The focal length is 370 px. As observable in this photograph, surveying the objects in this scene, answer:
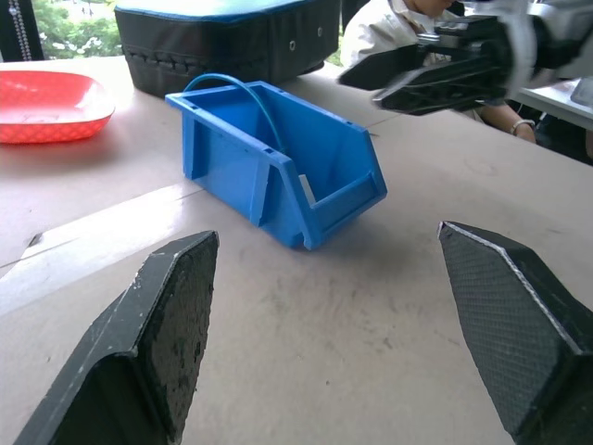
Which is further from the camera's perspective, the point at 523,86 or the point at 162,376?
the point at 523,86

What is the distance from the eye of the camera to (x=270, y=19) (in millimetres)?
424

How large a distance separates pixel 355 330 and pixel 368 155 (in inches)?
5.31

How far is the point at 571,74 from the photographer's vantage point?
0.27 meters

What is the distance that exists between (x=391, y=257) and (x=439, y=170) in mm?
189

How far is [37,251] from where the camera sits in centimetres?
23.9

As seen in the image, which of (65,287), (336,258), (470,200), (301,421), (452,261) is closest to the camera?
(452,261)

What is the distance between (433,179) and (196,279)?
369 mm

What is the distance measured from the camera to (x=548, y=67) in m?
0.27

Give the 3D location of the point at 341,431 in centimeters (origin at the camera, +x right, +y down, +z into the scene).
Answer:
(2.1, 10.3, 17.9)

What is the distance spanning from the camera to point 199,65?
395 mm

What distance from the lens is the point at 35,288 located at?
21.6 centimetres

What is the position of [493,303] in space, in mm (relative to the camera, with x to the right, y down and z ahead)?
(41, 17, 76)

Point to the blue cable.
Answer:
[253,95]

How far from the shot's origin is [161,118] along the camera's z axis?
0.43 m

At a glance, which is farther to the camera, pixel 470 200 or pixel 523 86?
pixel 470 200

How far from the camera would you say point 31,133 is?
0.32 metres

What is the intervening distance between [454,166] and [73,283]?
1.332 feet
